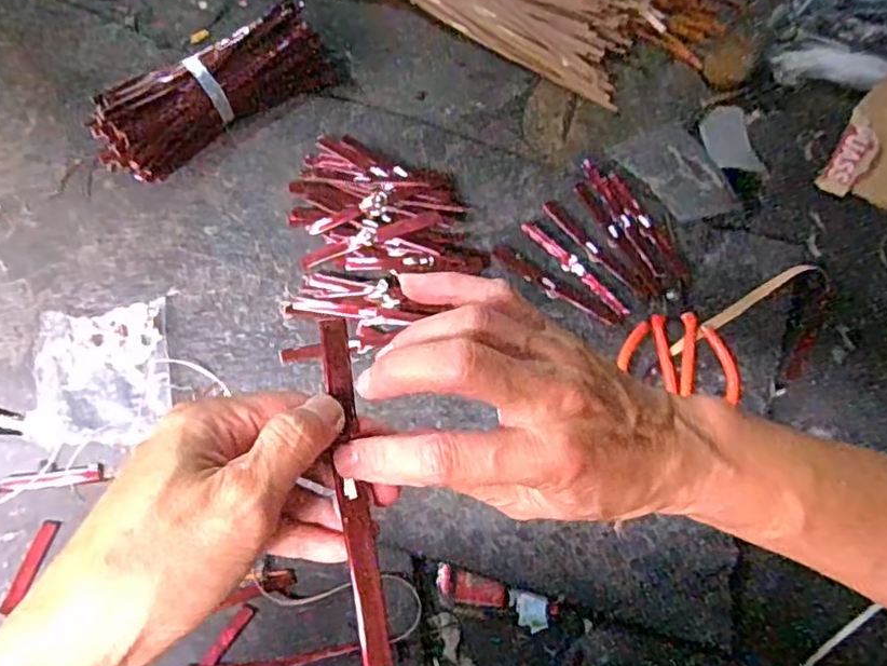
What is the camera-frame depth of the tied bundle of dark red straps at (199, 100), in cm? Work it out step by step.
Edges: (99, 155), (321, 40)
Real size parallel to the image plane ≈ 26.6 cm
Size in pixels = √((321 - 99)² + (155 - 40)²) = 250 px
Focal length ≈ 670 px
Depth = focal length · real size / size in pixels = 670 · 26.6 / 250 = 71.3 cm
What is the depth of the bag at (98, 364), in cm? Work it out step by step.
Edges: (114, 308), (114, 447)
Real size parallel to the image plane ≈ 12.9 cm
Size in pixels = 447 - 308 = 139 px
Depth = focal length · real size / size in pixels = 670 · 12.9 / 139 = 62.2 cm
